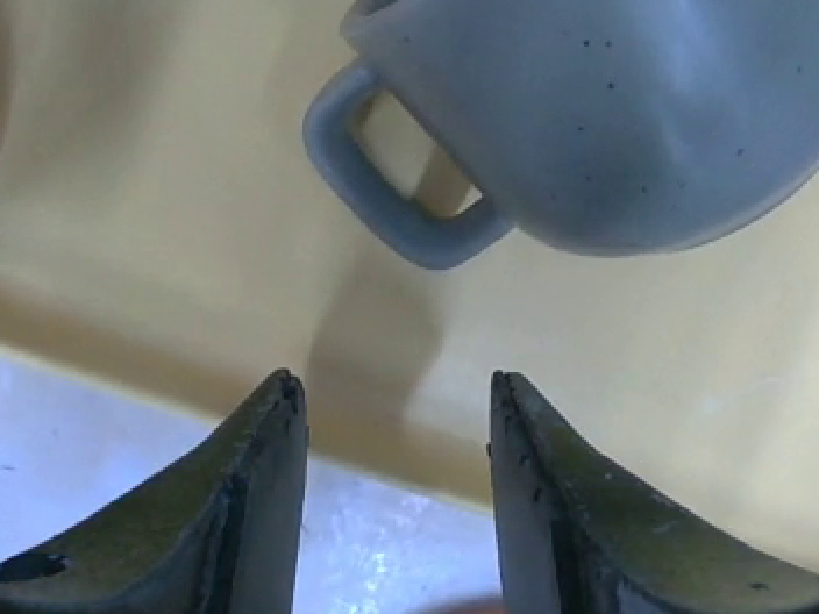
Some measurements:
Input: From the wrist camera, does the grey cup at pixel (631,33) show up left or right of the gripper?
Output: right
